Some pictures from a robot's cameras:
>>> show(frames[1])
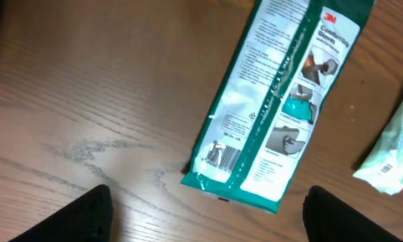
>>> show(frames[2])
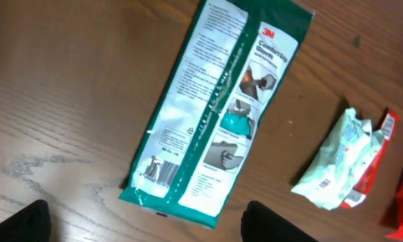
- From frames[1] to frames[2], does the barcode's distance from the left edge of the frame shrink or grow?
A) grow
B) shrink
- B) shrink
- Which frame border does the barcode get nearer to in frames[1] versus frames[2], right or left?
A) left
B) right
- B) right
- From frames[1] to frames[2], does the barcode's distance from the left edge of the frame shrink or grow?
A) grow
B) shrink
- B) shrink
